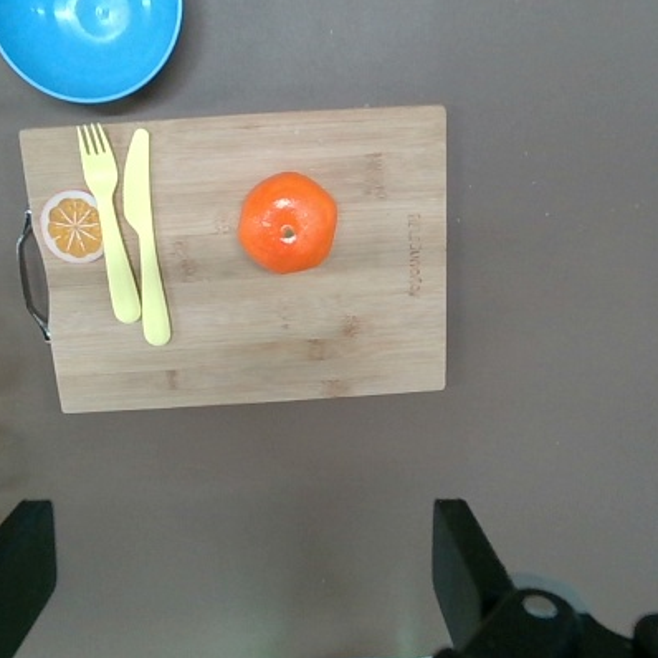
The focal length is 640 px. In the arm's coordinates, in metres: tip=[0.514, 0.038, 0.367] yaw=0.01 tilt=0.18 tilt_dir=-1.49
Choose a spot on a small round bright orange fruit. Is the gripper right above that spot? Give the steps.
Small round bright orange fruit: at (286, 230)
Where the gripper would land: (265, 243)
Error right in the image: about 0.016 m
Error up in the image: about 0.010 m
Image right, in the arm's axes = (cos(yaw), sin(yaw)) = (cos(0.01), sin(0.01)) = (1.000, 0.010)
Image up, in the arm's axes = (-sin(yaw), cos(yaw)) = (-0.010, 1.000)
Move = error right * image right + error up * image up = 0.016 * (1.000, 0.010) + 0.010 * (-0.010, 1.000) = (0.016, 0.010) m
Target = tip + move = (0.514, 0.038) + (0.016, 0.010) = (0.530, 0.048) m
Length of the move = sqrt(0.016^2 + 0.010^2) = 0.019 m
Lined up (within 0.02 m)? 0.019 < 0.02, so yes
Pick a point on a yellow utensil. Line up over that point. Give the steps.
Yellow utensil: at (100, 161)
Where the gripper would land: (265, 243)
Error right in the image: about -0.125 m
Error up in the image: about 0.057 m
Image right, in the arm's axes = (cos(yaw), sin(yaw)) = (cos(0.01), sin(0.01)) = (1.000, 0.010)
Image up, in the arm's axes = (-sin(yaw), cos(yaw)) = (-0.010, 1.000)
Move = error right * image right + error up * image up = -0.125 * (1.000, 0.010) + 0.057 * (-0.010, 1.000) = (-0.126, 0.056) m
Target = tip + move = (0.514, 0.038) + (-0.126, 0.056) = (0.388, 0.094) m
Length of the move = sqrt((-0.126)^2 + 0.056^2) = 0.138 m
Already lined up (within 0.02 m)? 0.138 >= 0.02, so no
